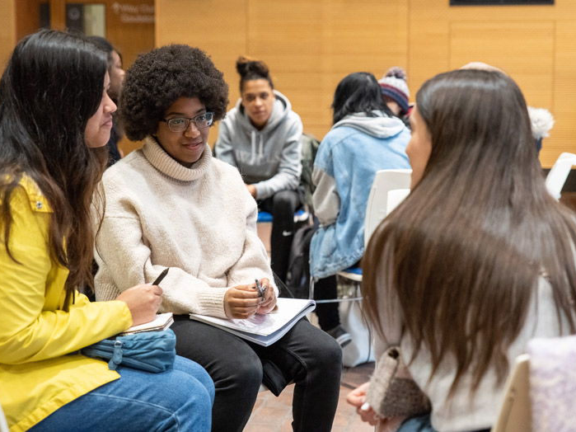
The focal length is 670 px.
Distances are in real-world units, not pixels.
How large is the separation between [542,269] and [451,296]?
0.55 feet

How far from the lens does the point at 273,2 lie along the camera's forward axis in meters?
7.86

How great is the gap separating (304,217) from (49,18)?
5807 mm

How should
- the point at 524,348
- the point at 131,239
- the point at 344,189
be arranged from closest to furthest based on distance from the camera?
1. the point at 524,348
2. the point at 131,239
3. the point at 344,189

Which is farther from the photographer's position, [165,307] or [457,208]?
[165,307]

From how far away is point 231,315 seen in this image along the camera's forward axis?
1.99m

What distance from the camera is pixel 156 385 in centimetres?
153

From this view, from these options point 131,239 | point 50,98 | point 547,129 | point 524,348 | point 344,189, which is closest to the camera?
point 524,348

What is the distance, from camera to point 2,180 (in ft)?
4.50

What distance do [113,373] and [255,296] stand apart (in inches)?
22.3

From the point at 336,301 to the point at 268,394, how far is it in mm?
559

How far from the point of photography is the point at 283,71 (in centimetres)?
796

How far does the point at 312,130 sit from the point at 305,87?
20.1 inches

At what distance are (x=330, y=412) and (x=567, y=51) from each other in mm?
6603

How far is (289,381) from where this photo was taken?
6.80ft

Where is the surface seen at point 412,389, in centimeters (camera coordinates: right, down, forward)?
(24, 33, 128)

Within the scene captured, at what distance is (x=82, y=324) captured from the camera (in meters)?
1.47

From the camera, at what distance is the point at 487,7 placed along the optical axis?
749 cm

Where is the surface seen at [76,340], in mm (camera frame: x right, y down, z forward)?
(-451, 266, 1447)

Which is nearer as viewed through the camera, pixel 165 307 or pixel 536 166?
pixel 536 166

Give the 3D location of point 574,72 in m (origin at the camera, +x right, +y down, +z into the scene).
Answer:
(3.22, -1.62, 7.45)

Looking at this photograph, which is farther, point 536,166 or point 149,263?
point 149,263

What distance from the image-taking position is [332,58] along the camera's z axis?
7843 mm
